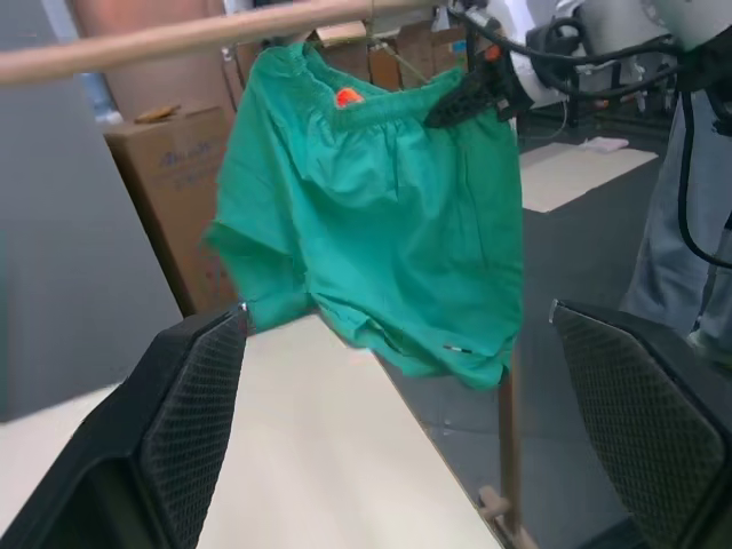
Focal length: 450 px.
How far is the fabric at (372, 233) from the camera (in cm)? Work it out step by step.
Real size ≈ 24.7 cm
Endpoints: (352, 343), (399, 92)
Size in pixels = √((399 − 352)² + (343 − 92)²) = 255 px
Distance from the camera = focal length × real size / size in pixels = 450 × 24.7 / 255 = 43.6 cm
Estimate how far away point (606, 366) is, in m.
0.083
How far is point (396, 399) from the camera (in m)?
0.405
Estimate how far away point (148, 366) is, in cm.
7.1
